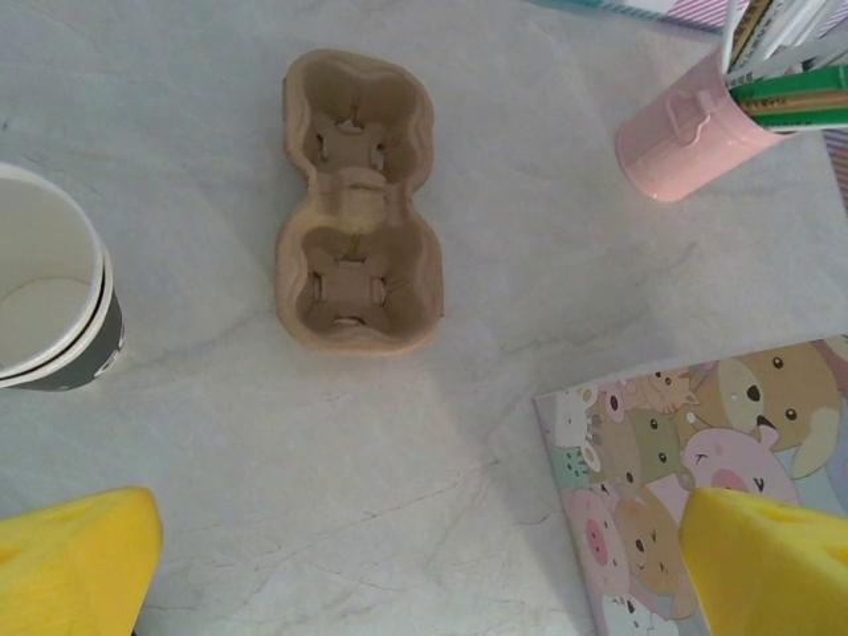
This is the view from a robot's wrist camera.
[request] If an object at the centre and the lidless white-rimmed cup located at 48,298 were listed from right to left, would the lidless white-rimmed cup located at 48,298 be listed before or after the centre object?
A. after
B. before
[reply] A
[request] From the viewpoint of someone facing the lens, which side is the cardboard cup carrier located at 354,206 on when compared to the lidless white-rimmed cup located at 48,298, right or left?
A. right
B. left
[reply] B
